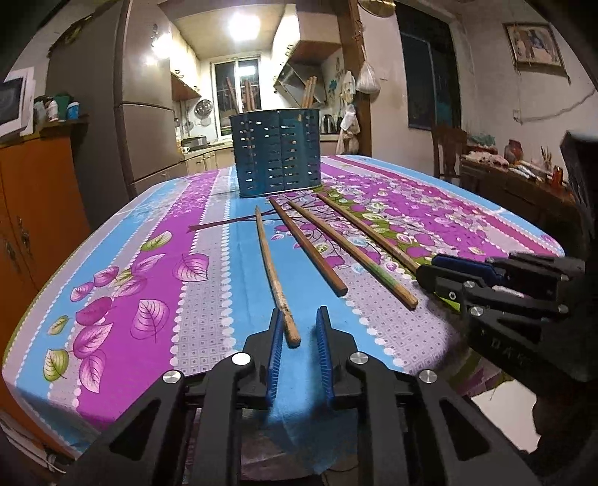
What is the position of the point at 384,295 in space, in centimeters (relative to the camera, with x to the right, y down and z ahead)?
(6.0, 2.8, 14.9)

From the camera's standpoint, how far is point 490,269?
0.11m

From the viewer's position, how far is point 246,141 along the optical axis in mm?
324

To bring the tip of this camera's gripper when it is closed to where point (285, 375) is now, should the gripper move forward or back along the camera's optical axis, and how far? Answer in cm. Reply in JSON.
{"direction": "back", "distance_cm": 2.7}

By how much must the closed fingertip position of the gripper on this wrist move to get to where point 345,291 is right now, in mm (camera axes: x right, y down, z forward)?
(32, -10, 22)

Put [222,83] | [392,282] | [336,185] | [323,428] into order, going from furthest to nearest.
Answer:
1. [222,83]
2. [336,185]
3. [392,282]
4. [323,428]

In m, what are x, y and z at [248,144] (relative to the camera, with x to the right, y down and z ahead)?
(-0.078, -0.172, 0.326)

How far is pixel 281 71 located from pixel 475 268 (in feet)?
9.56

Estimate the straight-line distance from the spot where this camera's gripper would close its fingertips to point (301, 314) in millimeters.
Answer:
10

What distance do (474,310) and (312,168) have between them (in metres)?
0.34

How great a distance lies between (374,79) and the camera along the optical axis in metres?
1.22

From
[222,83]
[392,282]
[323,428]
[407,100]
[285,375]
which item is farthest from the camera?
[222,83]

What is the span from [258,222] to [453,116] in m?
2.48

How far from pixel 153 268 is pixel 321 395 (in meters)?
0.20

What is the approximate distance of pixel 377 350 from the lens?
0.364ft

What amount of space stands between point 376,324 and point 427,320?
0.03 metres

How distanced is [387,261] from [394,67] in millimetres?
1899

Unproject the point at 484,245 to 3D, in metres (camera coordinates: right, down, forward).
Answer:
(0.208, -0.010, 0.194)

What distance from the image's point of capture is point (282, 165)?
35.3cm

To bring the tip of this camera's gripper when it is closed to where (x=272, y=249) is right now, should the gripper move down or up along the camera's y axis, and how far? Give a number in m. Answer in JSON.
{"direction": "up", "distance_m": 0.040}

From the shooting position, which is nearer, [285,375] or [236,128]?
[285,375]

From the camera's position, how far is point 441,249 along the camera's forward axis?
0.637 feet

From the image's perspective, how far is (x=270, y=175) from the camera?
0.36 metres

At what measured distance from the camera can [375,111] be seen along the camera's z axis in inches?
54.11

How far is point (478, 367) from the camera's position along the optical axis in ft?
0.29

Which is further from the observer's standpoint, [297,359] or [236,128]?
[236,128]

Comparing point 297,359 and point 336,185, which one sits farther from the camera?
point 336,185
